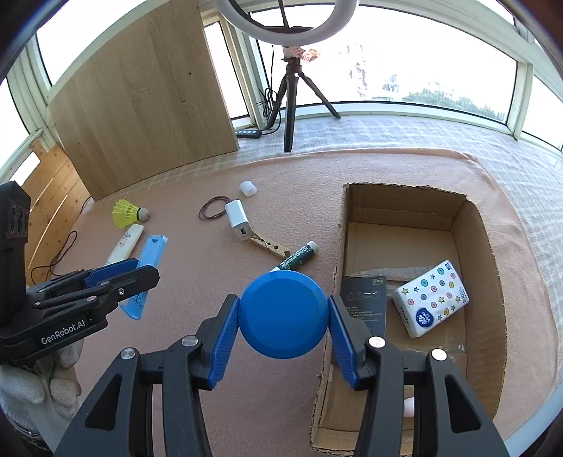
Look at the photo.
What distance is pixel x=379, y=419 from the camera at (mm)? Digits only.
39
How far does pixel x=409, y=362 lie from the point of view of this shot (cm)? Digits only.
6.3
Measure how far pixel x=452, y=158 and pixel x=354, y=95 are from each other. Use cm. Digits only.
30.5
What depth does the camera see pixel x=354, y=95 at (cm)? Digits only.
45.5
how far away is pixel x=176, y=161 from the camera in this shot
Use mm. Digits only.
458
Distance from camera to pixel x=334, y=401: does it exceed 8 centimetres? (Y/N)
Y.
